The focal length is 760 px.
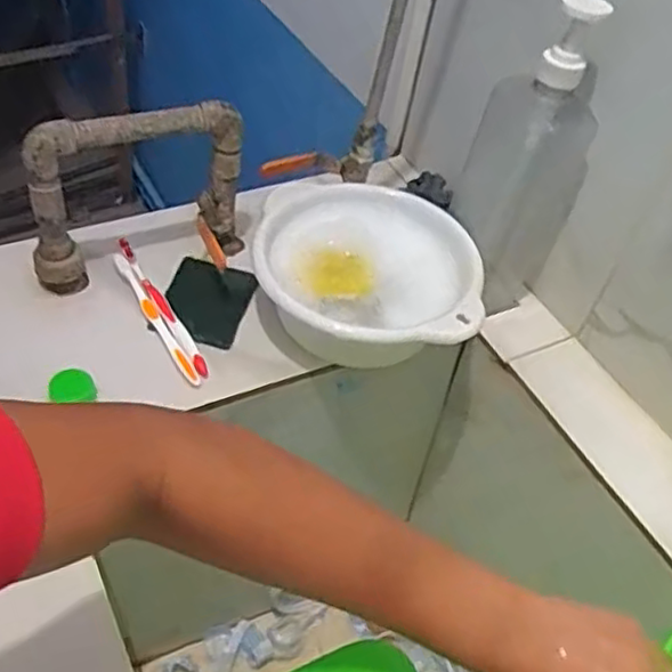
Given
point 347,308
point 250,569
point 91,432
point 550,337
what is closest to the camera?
point 91,432

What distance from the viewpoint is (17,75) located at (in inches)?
69.49

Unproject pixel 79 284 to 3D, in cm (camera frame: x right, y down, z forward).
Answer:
(-24.9, -5.0, 72.0)

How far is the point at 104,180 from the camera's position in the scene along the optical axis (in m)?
2.044

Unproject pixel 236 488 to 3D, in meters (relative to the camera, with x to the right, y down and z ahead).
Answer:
(-0.046, 0.071, 0.345)

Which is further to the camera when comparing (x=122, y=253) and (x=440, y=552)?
(x=122, y=253)

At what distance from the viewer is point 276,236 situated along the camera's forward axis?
2.359ft

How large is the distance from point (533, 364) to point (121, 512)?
19.73 inches

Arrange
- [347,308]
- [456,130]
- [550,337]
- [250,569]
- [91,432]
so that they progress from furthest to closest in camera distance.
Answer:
[456,130] > [550,337] > [347,308] > [250,569] > [91,432]

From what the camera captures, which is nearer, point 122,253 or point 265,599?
point 122,253

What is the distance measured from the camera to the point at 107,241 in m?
0.757

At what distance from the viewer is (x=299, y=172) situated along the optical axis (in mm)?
809

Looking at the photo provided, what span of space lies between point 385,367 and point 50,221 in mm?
337

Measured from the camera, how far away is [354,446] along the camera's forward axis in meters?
0.799

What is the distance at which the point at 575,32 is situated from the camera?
638 millimetres

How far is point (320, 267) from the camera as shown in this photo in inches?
27.93

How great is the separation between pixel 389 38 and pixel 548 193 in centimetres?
20.5

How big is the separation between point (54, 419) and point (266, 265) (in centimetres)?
38.6

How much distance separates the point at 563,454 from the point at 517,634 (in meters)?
0.418

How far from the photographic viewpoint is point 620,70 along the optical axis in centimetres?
63.9

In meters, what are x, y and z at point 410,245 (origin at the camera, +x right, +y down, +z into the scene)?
(0.070, -0.086, 0.740)

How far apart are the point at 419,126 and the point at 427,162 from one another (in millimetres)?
44

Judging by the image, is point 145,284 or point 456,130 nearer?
point 145,284
